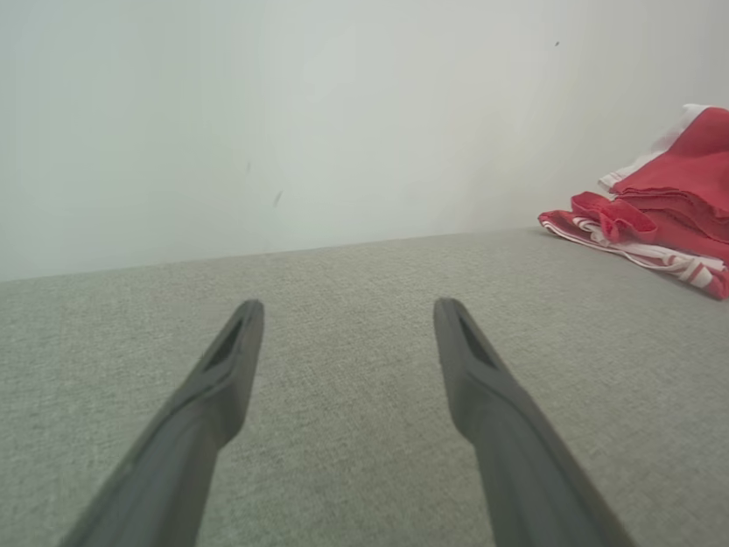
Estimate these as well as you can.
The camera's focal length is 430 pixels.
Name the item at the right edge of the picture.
A red and white cloth
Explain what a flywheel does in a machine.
A flywheel stores rotational energy and smooths out changes in a machine's speed.
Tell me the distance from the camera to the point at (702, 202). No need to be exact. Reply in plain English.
It's 36 cm away.
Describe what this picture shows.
Two dark gripper fingers reach over a grey textured surface in front of a pale wall, with a crumpled, folded red and white cloth off to the right.
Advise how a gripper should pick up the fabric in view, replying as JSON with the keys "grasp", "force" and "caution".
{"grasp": "pinch a raised fold from above", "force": "light but firm", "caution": "lift slowly so the layers don't slip or unfold"}
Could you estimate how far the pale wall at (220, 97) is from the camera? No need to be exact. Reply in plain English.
Looks like 41 cm.
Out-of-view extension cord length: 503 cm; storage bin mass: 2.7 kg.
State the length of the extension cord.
The extension cord is 503 cm long.
